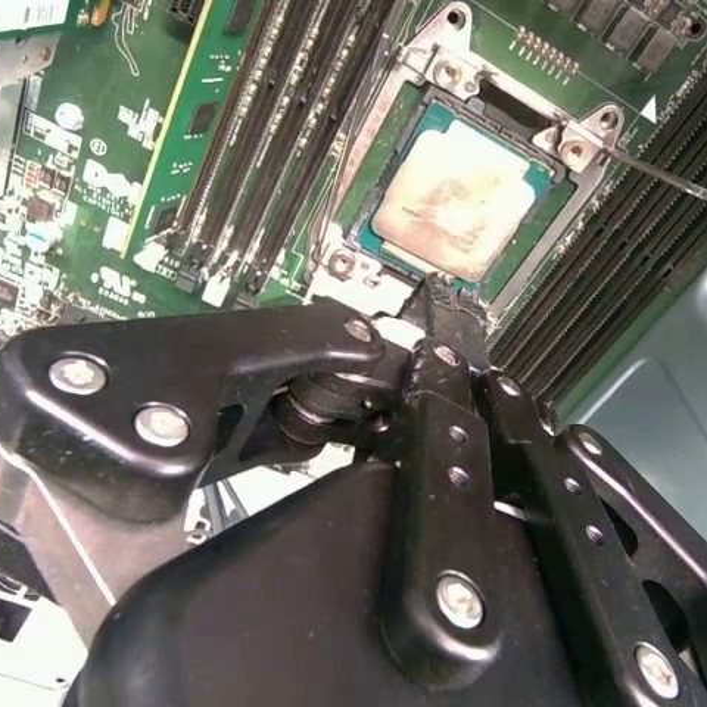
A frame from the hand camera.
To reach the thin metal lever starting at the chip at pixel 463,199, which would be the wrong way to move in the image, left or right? left
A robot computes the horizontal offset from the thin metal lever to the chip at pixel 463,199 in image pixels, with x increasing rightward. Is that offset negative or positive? negative
